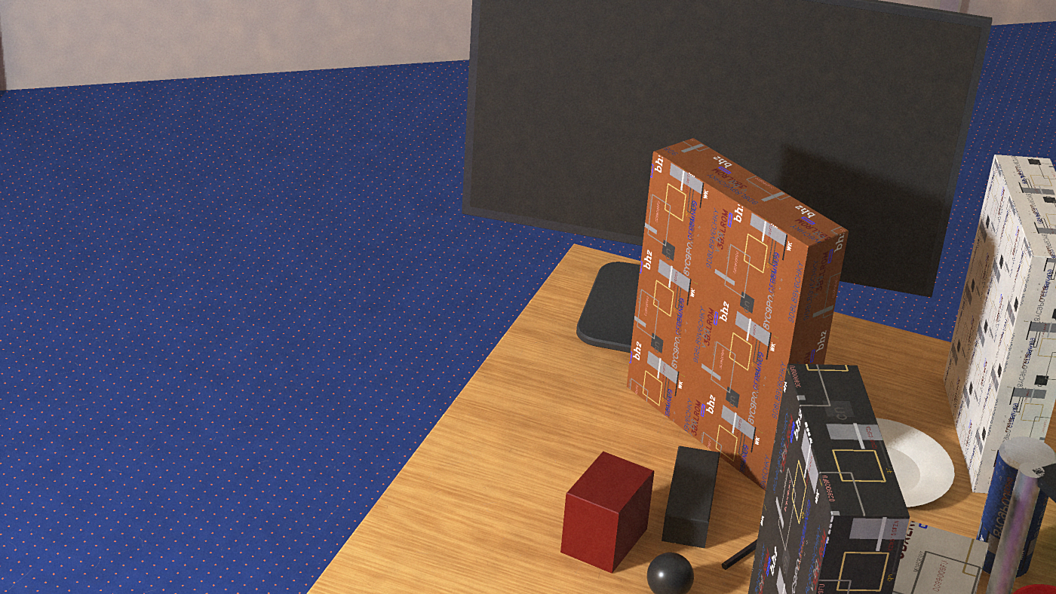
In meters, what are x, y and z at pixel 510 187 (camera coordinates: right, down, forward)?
(-0.019, -0.120, 2.000)

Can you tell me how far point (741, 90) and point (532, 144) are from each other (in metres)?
0.238

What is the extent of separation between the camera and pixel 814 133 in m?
1.879

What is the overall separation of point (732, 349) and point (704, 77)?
0.977 feet

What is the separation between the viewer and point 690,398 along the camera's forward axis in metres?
1.844

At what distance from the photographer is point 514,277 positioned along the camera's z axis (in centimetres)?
327.1

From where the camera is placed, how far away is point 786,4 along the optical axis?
181.3cm

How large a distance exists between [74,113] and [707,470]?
227.6 centimetres

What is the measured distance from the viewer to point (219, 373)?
2.970 m

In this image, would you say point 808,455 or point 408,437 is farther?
point 408,437

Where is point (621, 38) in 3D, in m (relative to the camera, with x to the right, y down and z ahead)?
(0.096, -0.267, 1.875)

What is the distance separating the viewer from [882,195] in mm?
1898

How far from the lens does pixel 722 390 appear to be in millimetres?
1800

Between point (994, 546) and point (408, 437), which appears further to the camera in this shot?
point (408, 437)

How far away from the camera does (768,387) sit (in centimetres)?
174.1

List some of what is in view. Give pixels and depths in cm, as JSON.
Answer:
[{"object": "ball", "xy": [670, 574], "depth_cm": 162.8}, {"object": "block", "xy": [691, 497], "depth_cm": 172.7}]

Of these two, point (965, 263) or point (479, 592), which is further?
point (965, 263)

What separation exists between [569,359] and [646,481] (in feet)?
1.003
